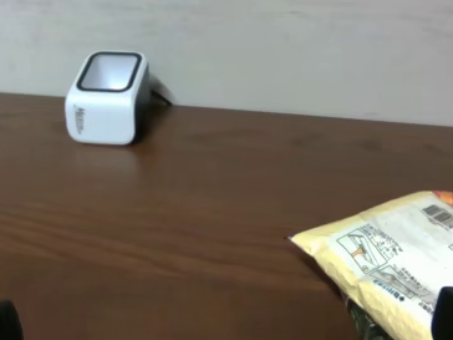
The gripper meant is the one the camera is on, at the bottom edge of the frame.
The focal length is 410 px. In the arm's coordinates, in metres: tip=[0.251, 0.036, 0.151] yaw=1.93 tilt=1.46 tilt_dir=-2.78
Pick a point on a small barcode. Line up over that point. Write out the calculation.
Small barcode: pixel (448, 219)
Where the gripper would land: below the image
Offset right in the image ≈ 0.169 m
Offset up in the image ≈ 0.179 m
Image right, in the arm's axes = (cos(yaw), sin(yaw)) = (cos(1.93), sin(1.93)) = (-0.352, 0.936)
Image up, in the arm's axes = (-sin(yaw), cos(yaw)) = (-0.936, -0.352)
Move = offset right × image right + offset up × image up = 0.169 × (-0.352, 0.936) + 0.179 × (-0.936, -0.352) = (-0.227, 0.095) m
New position = tip + move = (0.251, 0.036) + (-0.227, 0.095) = (0.024, 0.131) m
Distance to move = √((-0.227)² + 0.095²) = 0.246 m
Already lined up (within 0.02 m)? 0.246 ≥ 0.02, so no
